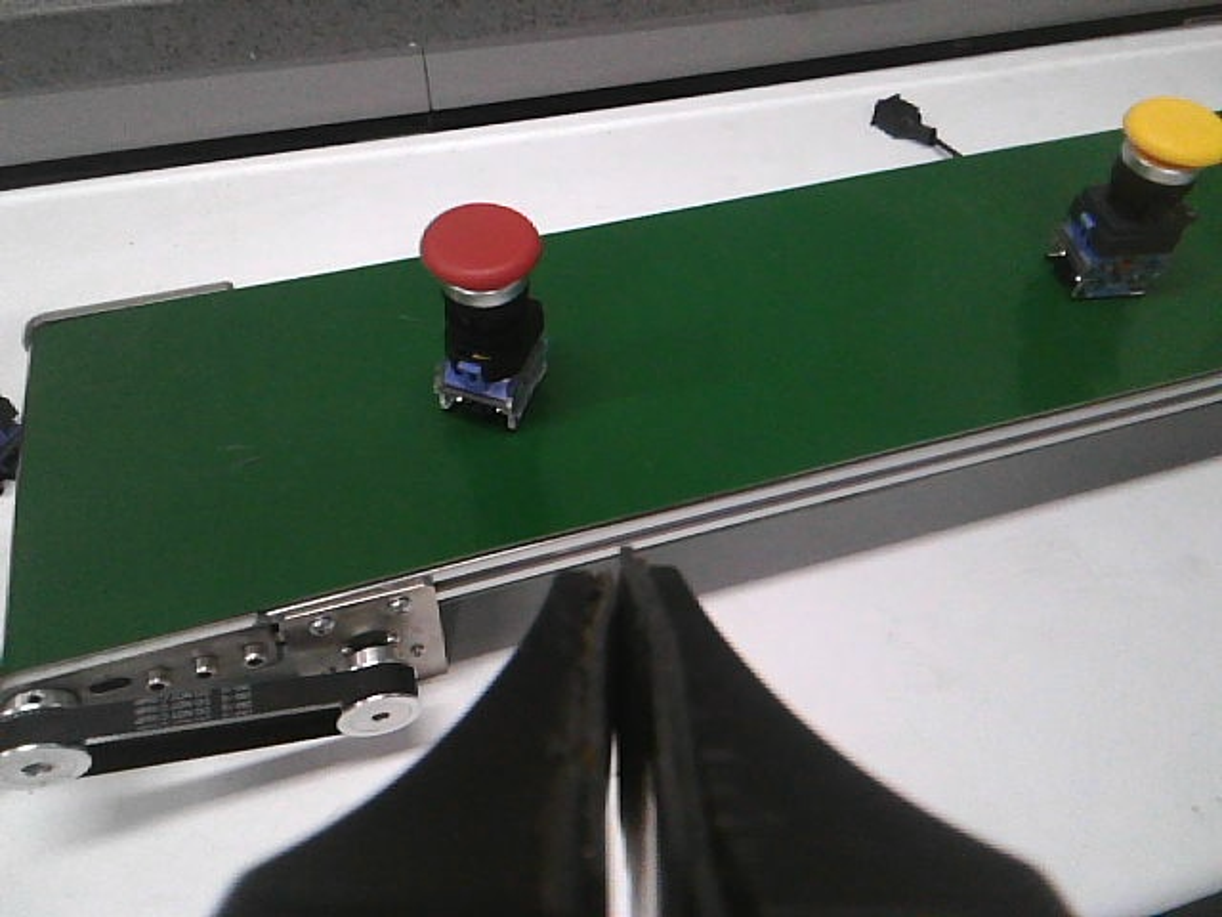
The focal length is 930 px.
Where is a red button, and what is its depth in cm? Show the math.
Position in the image: (482, 247)
Edges: (421, 247), (541, 247)
Span in the image = 541 − 421 = 120 px
Real span ≈ 3.6 cm
Depth = focal length × real span ÷ span in the image = 930 × 3.6 ÷ 120 = 27.9 cm
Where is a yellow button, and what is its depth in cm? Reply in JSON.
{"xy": [1177, 132], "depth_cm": 32.6}
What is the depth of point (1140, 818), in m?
0.33
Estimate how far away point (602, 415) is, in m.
0.35
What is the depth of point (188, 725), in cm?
28.1
